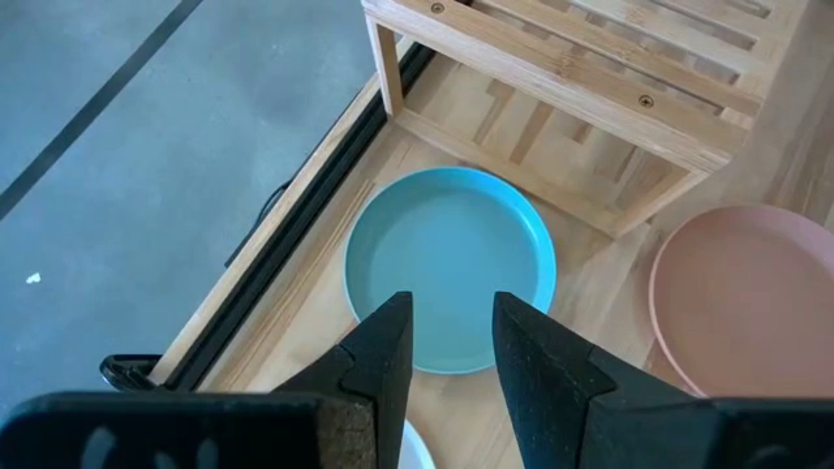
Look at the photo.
Operator: What is the current distance between the fingertips and the tan-pink plate at <743, 269> in cm? Tell me briefly.
Robot: The tan-pink plate at <743, 269> is located 38.7 cm from the end effector's fingertips.
Operator: How far does the blue plate at <450, 242> sit from the gripper fingertips in cm? Tell me briefly.
Robot: The gap from the gripper tips to the blue plate at <450, 242> is around 29.0 cm.
